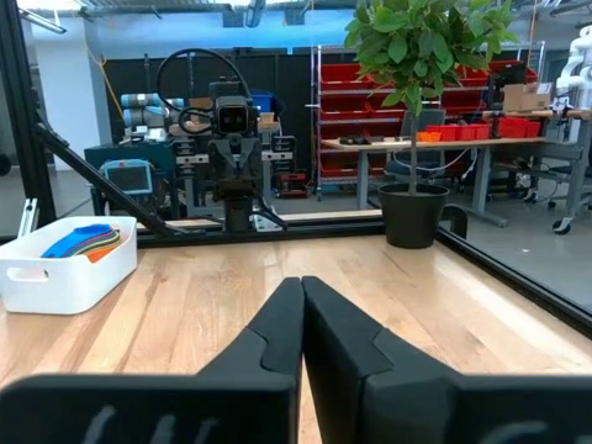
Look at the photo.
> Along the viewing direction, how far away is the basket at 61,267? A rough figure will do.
approximately 0.46 m
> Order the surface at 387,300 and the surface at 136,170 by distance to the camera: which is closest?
the surface at 387,300
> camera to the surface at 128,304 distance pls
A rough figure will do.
approximately 0.52 m
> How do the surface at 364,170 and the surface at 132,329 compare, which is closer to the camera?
the surface at 132,329
